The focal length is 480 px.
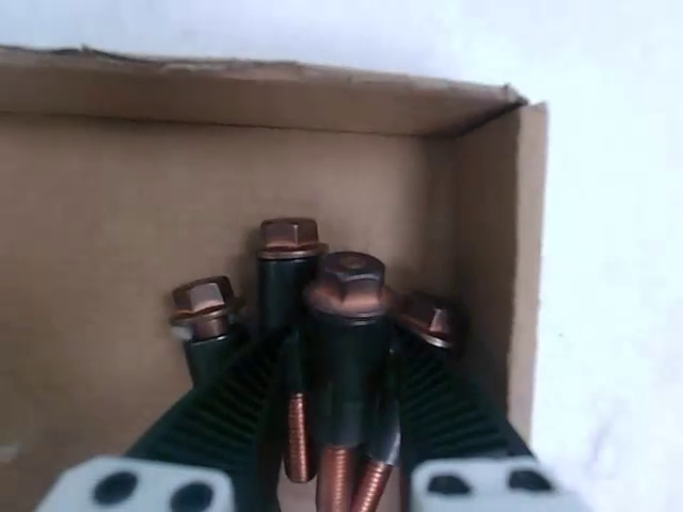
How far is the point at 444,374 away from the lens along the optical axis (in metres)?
0.104

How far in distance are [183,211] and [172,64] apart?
0.049m

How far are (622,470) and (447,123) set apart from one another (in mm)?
113

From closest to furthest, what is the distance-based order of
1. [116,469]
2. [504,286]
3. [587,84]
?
[116,469], [504,286], [587,84]

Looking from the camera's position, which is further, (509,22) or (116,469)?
(509,22)

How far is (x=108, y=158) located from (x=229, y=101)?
0.144 ft

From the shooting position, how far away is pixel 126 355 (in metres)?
0.131

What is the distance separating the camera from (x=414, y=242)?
5.07 inches

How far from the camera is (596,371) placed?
0.445 ft

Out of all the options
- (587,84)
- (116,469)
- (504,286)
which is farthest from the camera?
(587,84)

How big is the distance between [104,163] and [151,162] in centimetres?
1.2

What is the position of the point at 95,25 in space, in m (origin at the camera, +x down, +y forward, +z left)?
(-0.060, 0.124, 0.066)

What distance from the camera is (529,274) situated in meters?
0.095

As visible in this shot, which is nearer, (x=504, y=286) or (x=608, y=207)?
(x=504, y=286)

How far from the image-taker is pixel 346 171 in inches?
4.98

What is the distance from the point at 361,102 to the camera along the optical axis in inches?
3.84

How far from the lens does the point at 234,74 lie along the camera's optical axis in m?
0.086

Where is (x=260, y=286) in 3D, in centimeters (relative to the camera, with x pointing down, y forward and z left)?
(0.7, 11.5, 2.2)

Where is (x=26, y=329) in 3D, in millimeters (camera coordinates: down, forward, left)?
(20, 130, 88)

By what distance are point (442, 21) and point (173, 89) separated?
0.233 ft

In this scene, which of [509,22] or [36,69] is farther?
[509,22]

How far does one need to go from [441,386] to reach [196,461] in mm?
49

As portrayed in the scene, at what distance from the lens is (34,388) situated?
0.433 feet
